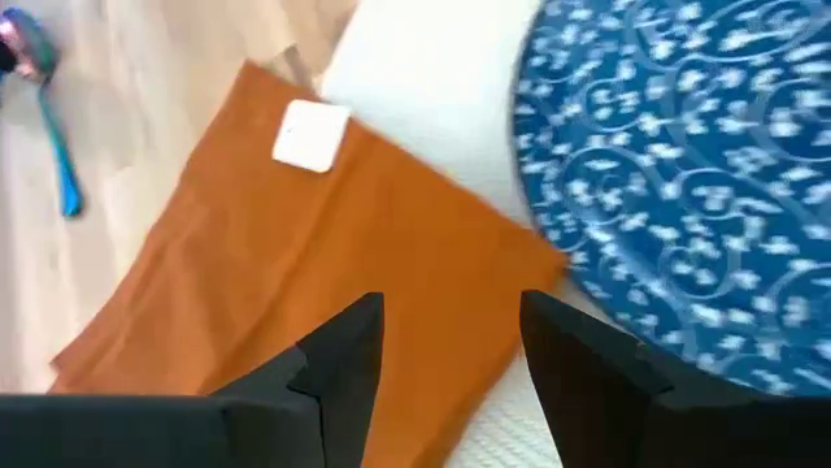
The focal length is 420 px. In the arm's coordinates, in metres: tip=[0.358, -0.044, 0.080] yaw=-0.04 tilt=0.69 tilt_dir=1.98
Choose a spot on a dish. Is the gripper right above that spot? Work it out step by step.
Dish: pixel (675, 195)
Where the gripper would land: (498, 324)
Offset right in the picture: about 0.070 m
Offset up in the picture: about 0.047 m
Picture right, in the arm's axes = (cos(yaw), sin(yaw)) = (cos(-0.04), sin(-0.04)) = (0.999, -0.040)
Picture up, in the arm's axes = (-sin(yaw), cos(yaw)) = (0.040, 0.999)
Move = offset right * picture right + offset up * picture up = 0.070 * (0.999, -0.040) + 0.047 * (0.040, 0.999) = (0.072, 0.044) m
New position = tip + move = (0.358, -0.044) + (0.072, 0.044) = (0.430, 0.000) m
Length of the move = sqrt(0.072^2 + 0.044^2) = 0.084 m
Lined up (within 0.02 m)? 0.084 >= 0.02, so no
